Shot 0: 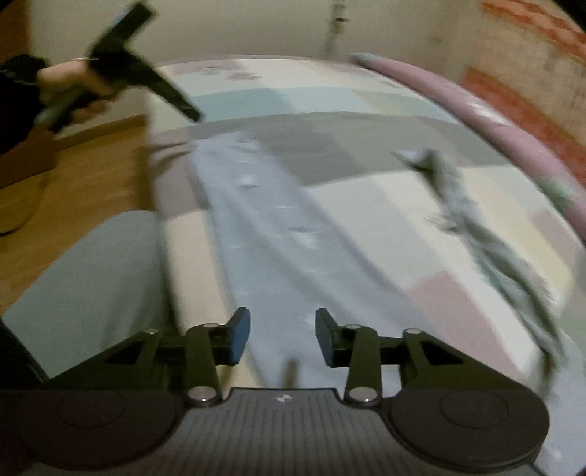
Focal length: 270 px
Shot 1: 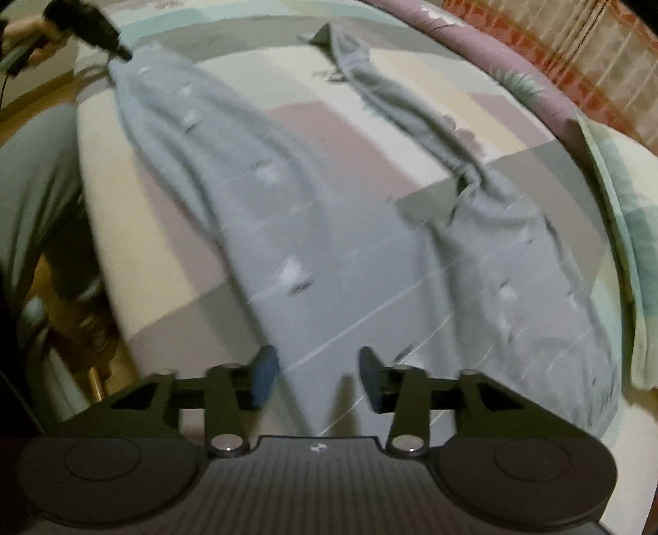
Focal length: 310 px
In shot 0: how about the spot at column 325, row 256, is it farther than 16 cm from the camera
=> Yes.
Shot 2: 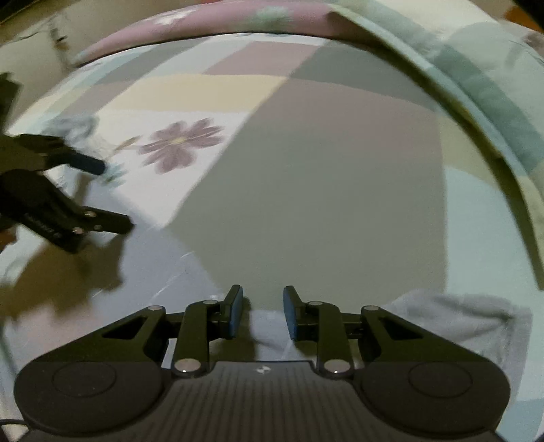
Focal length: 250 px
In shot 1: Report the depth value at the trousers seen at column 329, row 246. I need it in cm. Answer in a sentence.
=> The z-distance from the camera to the trousers seen at column 329, row 246 is 22.8 cm.
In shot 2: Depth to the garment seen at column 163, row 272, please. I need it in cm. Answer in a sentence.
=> The z-distance from the camera to the garment seen at column 163, row 272 is 19.2 cm.
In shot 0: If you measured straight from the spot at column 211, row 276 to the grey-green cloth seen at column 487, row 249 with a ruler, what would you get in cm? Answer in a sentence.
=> Between the spot at column 211, row 276 and the grey-green cloth seen at column 487, row 249, the distance is 34.9 cm.
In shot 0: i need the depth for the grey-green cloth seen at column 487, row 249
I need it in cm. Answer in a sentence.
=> The depth of the grey-green cloth seen at column 487, row 249 is 30.0 cm.
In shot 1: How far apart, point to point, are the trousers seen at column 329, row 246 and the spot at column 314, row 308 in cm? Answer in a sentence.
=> The actual distance between the trousers seen at column 329, row 246 and the spot at column 314, row 308 is close to 5.1 cm.
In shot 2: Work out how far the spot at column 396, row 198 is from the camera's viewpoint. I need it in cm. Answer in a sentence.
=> Looking through the camera, the spot at column 396, row 198 is about 21.1 cm away.
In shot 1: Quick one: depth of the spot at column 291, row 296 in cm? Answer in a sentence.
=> The estimated depth of the spot at column 291, row 296 from the camera is 20.3 cm.
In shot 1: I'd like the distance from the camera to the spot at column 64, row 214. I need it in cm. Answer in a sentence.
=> The depth of the spot at column 64, row 214 is 28.1 cm.
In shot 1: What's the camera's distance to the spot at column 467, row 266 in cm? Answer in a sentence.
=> The photo places the spot at column 467, row 266 at a depth of 24.5 cm.
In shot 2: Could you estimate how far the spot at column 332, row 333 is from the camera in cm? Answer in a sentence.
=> Along the camera's viewing axis, the spot at column 332, row 333 is 7.3 cm out.
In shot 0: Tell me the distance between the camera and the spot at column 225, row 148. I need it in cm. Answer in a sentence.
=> The spot at column 225, row 148 lies at roughly 38.1 cm from the camera.
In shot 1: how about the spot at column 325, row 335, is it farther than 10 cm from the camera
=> Yes.
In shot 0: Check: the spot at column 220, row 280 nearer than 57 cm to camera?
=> Yes.
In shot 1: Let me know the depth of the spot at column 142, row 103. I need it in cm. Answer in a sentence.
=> From where the picture was taken, the spot at column 142, row 103 is about 26.3 cm away.
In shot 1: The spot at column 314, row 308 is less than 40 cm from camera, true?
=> Yes.
